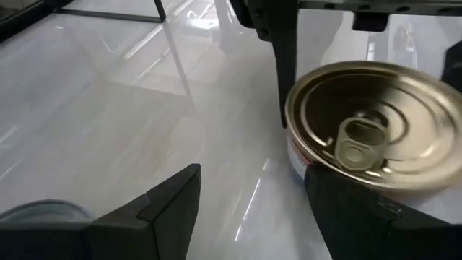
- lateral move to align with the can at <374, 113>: 63 millimeters to the right
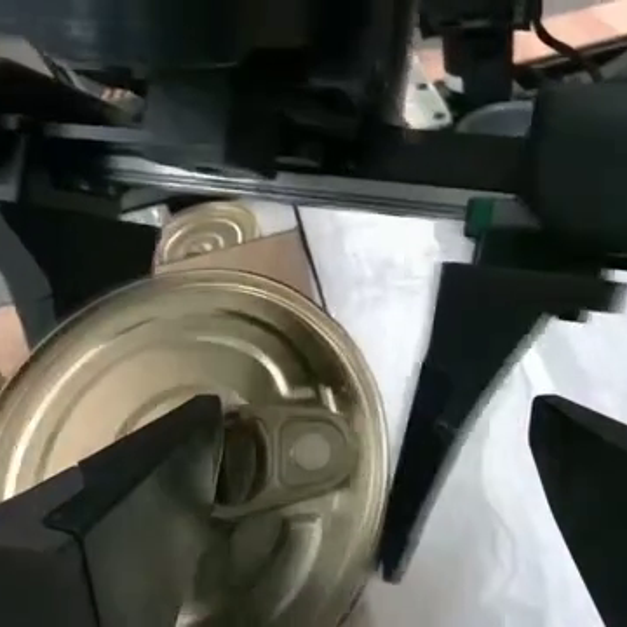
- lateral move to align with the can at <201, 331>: 38 millimeters to the left
